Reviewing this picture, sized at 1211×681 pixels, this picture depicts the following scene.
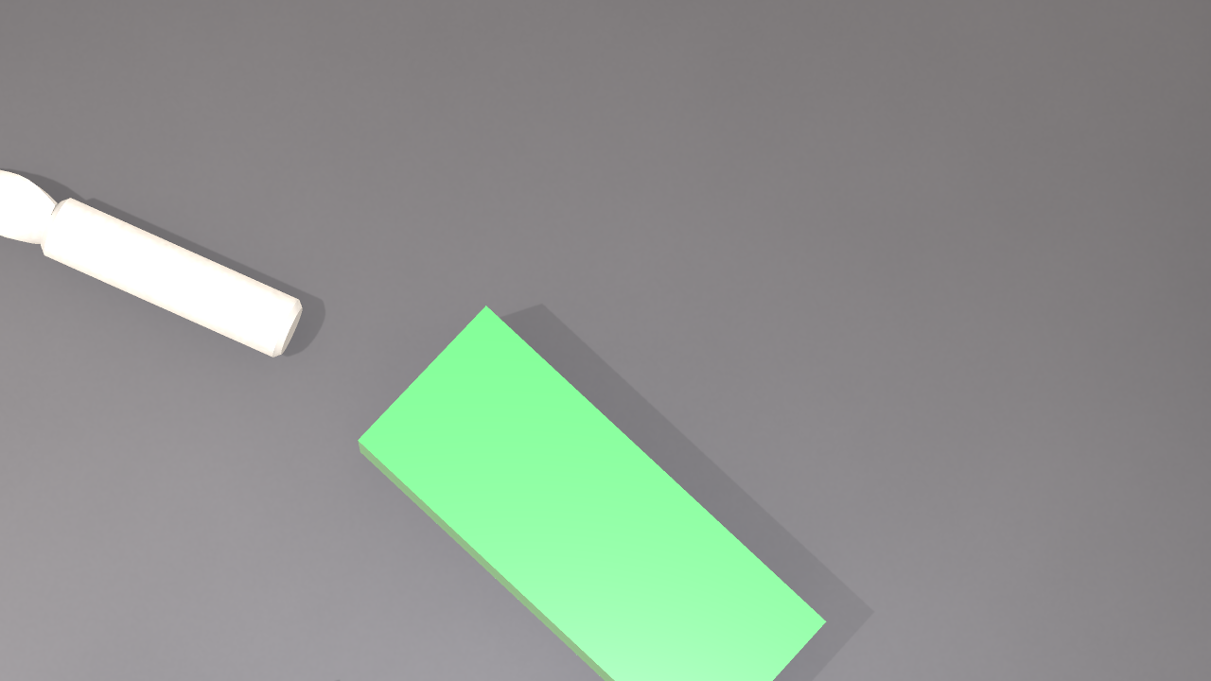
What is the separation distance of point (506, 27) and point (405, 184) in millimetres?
28

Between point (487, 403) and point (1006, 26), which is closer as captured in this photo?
point (487, 403)

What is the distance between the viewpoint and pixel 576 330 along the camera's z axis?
41.1cm

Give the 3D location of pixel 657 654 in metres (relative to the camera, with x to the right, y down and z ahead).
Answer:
(0.007, 0.043, 0.389)

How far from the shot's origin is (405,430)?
39.1 cm

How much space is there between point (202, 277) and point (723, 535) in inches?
3.23

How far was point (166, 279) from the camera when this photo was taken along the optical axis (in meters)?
0.399

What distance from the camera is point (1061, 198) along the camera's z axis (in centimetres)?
41.9

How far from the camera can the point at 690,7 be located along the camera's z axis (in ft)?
1.375

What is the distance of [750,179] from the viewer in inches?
16.38

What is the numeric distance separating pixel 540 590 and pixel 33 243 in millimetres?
89

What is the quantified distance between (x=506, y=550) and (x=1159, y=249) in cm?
10.9

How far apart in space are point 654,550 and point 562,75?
7.4cm

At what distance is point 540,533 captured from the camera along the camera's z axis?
0.391 meters

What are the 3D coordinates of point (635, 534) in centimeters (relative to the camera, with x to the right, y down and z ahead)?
(0.4, 2.7, 39.1)

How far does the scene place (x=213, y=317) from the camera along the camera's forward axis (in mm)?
400

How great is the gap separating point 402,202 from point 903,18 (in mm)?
80

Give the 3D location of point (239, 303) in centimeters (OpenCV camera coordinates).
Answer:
(-5.2, -0.5, 39.9)

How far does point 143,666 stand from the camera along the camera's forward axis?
0.400m

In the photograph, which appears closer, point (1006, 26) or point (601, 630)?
point (601, 630)
